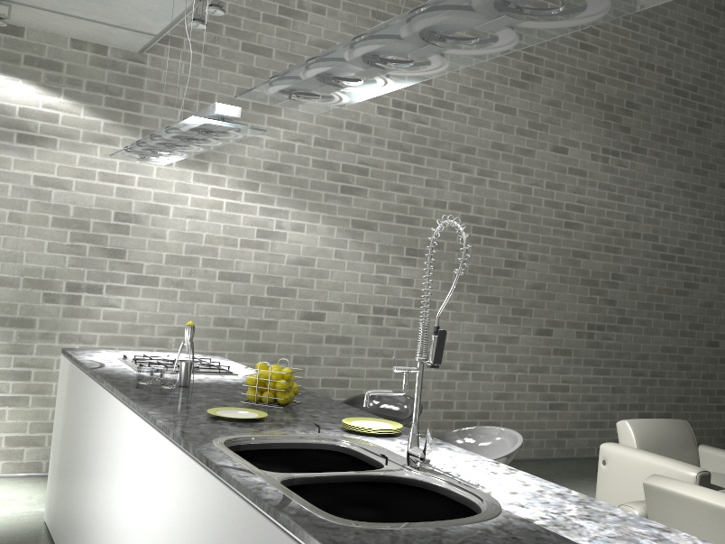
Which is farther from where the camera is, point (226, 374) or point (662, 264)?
point (662, 264)

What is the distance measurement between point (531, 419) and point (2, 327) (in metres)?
4.67

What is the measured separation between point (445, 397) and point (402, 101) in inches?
102

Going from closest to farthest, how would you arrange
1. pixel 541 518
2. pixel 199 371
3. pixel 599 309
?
1. pixel 541 518
2. pixel 199 371
3. pixel 599 309

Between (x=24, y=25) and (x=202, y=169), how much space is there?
151 cm

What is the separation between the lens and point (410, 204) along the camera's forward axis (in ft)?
22.4

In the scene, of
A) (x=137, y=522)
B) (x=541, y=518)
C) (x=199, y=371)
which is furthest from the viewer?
(x=199, y=371)

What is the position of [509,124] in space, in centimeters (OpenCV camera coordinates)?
(135, -136, 731)

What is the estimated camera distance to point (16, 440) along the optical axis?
17.7 ft

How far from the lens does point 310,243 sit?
6.39m

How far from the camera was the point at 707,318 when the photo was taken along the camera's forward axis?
8698mm

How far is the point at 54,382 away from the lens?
18.0 feet

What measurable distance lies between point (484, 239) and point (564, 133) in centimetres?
139

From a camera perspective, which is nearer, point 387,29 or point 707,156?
point 387,29

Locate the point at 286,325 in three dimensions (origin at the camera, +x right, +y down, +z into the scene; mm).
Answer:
(-599, 418, 6310)

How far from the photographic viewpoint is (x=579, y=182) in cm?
775

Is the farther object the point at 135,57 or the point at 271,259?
the point at 271,259

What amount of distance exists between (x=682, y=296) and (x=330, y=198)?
4.28 metres

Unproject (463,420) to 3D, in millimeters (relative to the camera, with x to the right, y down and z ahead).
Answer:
(899, 1329, 7162)

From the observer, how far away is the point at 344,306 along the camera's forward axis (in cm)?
655

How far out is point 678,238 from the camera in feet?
27.7

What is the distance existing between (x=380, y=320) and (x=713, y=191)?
172 inches

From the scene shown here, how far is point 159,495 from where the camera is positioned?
2.60 metres
